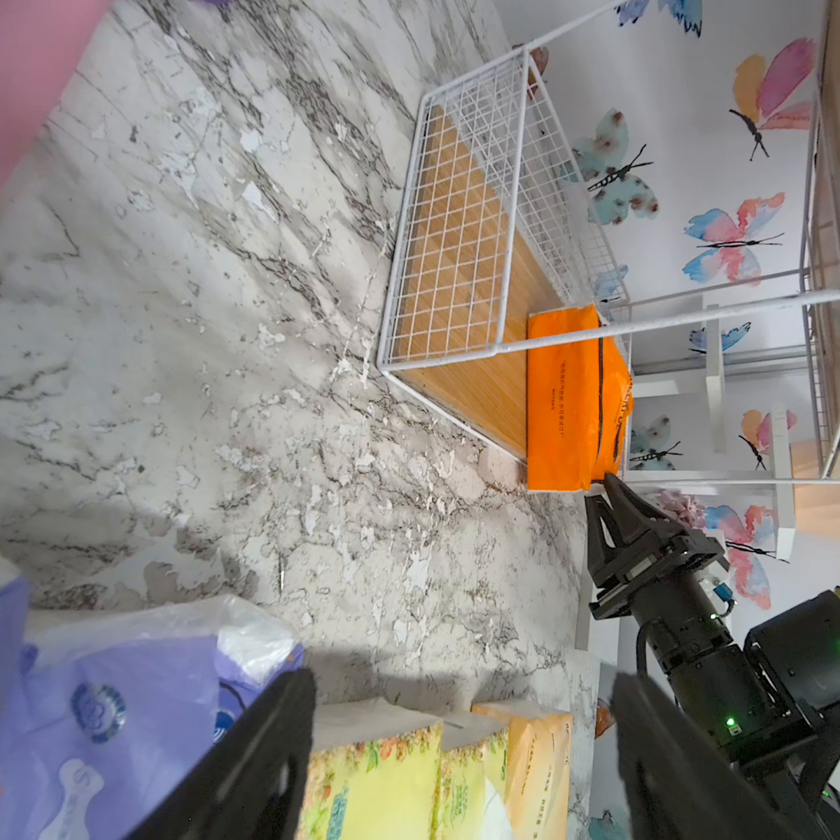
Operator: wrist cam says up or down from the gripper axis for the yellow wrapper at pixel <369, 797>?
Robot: down
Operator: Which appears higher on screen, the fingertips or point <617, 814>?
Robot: the fingertips
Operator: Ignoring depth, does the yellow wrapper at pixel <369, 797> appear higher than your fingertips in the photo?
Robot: no
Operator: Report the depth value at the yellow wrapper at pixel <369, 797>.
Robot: 192 millimeters
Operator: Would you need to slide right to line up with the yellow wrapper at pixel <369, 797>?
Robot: no
